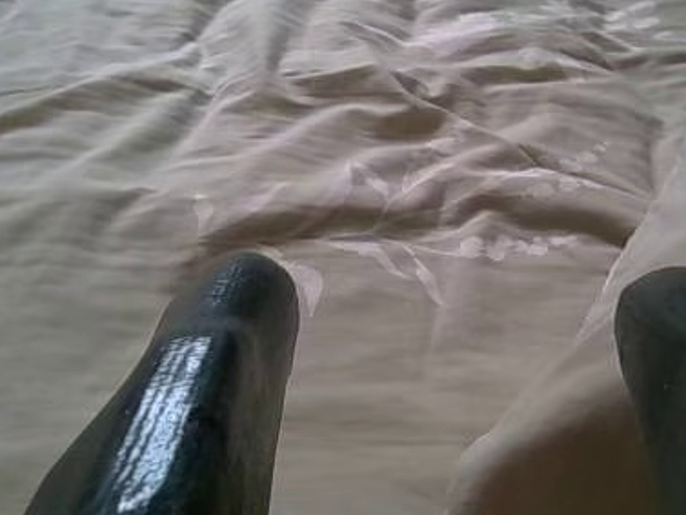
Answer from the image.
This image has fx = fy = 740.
**Question:** Estimate depth: the spot at (195,408).
**Answer:** The depth is 6.6 cm.

**Question:** Farther one, the spot at (561,335) or the spot at (335,479)?
**Answer:** The spot at (561,335), I'd say.

**Question:** Estimate the distance from the camera to the spot at (341,33).
**Answer:** Roughly 50.7 cm from the viewpoint.

**Question:** More than 80 cm between the camera and the spot at (11,199)? Answer yes or no.
**Answer:** no

**Question:** Are the camera and the spot at (448,108) more than 70 cm apart? Answer yes or no.
**Answer:** no

**Question:** please estimate depth for the spot at (355,364)
**Answer:** Around 32.7 cm.

